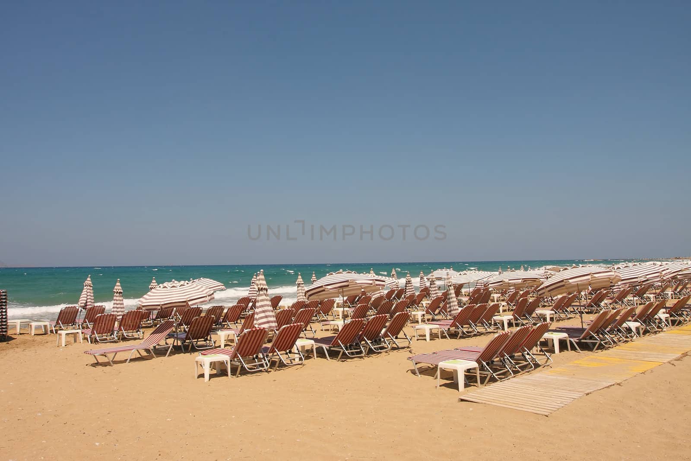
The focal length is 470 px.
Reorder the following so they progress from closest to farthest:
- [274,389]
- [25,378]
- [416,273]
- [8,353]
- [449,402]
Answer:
[449,402]
[274,389]
[25,378]
[8,353]
[416,273]

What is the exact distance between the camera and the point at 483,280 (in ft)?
63.8

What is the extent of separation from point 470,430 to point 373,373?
8.80ft

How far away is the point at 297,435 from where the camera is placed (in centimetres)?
424

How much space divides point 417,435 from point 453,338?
618 centimetres

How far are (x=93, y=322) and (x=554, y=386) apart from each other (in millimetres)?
10589

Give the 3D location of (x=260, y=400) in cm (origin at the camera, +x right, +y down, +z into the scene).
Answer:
(-99, 198, 548)

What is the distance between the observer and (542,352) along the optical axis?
7602mm

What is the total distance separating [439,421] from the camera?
4469 mm

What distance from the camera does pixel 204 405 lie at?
5328 mm

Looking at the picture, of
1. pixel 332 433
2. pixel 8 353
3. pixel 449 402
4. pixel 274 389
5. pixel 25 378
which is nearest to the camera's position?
pixel 332 433

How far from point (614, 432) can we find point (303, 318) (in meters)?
6.33

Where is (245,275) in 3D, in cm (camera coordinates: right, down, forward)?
(-1384, 613, 6494)

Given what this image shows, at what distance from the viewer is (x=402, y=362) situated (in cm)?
742

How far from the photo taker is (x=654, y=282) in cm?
1583

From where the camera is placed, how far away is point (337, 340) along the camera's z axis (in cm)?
773

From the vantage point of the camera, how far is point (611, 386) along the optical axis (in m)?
5.30

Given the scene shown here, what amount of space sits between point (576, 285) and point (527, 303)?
1288 mm

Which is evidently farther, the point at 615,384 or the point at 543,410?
the point at 615,384

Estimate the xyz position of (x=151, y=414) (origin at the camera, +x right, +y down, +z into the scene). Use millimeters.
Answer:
(-2095, 1985, 5094)

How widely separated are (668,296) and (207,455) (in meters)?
17.5

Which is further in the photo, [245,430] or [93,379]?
[93,379]

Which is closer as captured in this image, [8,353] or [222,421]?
[222,421]
